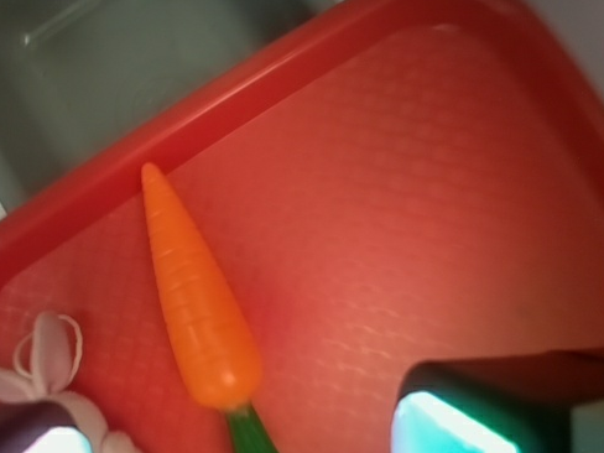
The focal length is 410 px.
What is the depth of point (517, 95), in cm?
16.1
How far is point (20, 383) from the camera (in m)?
0.151
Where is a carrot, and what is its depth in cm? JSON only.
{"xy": [217, 354], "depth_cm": 14.6}
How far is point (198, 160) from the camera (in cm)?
16.7
